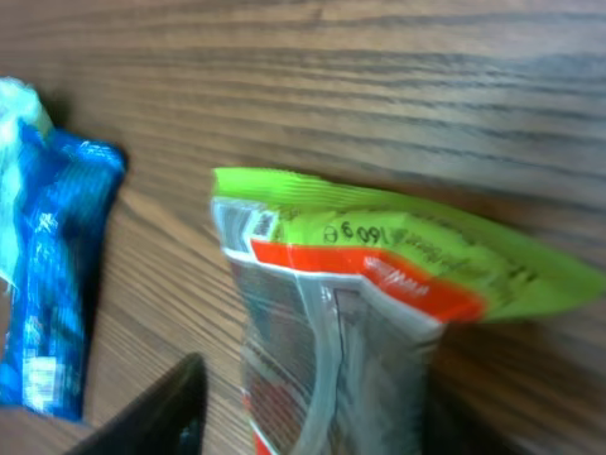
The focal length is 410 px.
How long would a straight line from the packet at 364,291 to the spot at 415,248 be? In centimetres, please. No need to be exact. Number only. 2
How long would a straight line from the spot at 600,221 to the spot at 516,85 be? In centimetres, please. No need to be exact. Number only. 5
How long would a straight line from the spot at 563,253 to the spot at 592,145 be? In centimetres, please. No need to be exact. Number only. 3
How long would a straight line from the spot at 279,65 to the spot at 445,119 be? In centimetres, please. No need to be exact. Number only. 7
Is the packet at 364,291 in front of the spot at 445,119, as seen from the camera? Yes
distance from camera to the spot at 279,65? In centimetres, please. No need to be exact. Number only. 17
